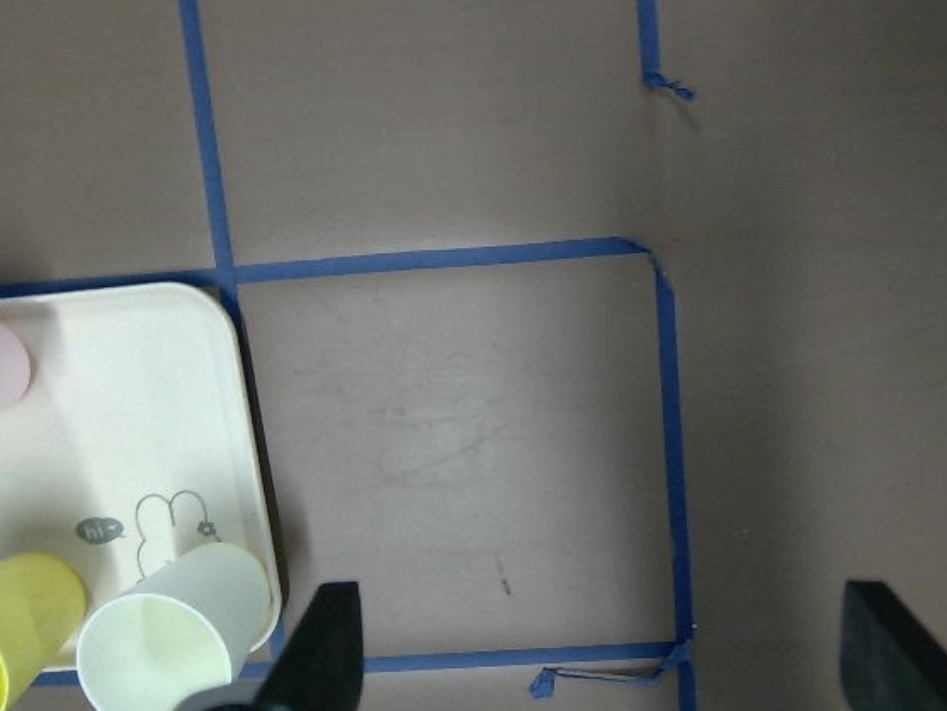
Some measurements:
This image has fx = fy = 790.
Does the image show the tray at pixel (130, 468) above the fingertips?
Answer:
yes
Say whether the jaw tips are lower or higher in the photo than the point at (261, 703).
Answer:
higher
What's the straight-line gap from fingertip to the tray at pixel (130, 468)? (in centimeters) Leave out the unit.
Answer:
34.7
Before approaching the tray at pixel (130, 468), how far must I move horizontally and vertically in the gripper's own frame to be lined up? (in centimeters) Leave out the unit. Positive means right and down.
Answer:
-23.4, 5.1
